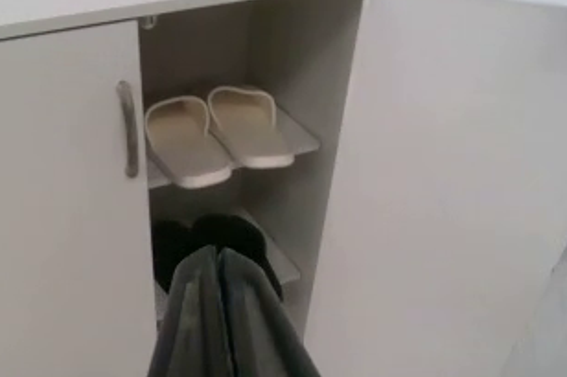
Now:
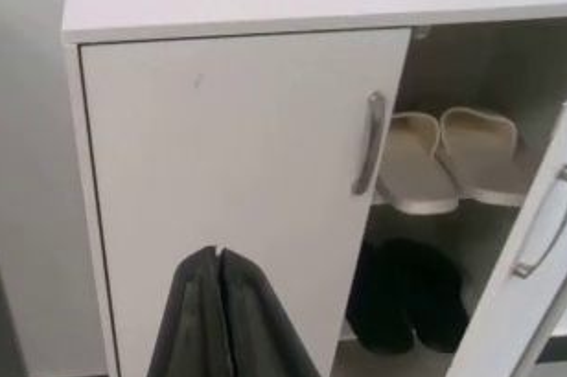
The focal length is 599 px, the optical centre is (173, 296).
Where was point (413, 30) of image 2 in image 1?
[139, 21]
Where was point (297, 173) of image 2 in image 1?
[70, 167]
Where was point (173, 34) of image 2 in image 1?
out of view
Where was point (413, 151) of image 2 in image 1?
[190, 131]
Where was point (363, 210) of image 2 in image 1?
[142, 192]
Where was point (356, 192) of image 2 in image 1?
[130, 176]
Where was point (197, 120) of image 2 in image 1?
out of view
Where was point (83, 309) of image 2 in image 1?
out of view
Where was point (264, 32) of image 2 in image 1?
out of view
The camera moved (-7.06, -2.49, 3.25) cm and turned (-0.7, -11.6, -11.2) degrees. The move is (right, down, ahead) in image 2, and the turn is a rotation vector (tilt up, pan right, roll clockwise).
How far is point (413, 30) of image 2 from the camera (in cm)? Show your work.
In image 1: (139, 21)
Lens distortion: small
With the camera's turn undone = (139, 21) rotated by (0.7, 11.6, 11.2) degrees = (317, 18)
Parallax in x = 317 − 413 = -96 px
Pixels from centre = 317 − 173 = 144 px
Depth = (focal length × move right − pixels from centre × move ahead) / parallax = (599 × (-7.06) − 144 × 3.25) / (-96) = (-4228.94 − 468) / (-96) = -4696.94 / (-96) = 48.9 cm
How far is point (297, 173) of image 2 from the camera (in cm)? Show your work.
In image 1: (70, 167)
Lens distortion: small
With the camera's turn undone = (70, 167) rotated by (0.7, 11.6, 11.2) degrees = (219, 155)
Parallax in x = 219 − 297 = -78 px
Pixels from centre = 219 − 173 = 46 px
Depth = (focal length × move right − pixels from centre × move ahead) / parallax = (599 × (-7.06) − 46 × 3.25) / (-78) = (-4228.94 − 149.5) / (-78) = -4378.44 / (-78) = 56.1 cm
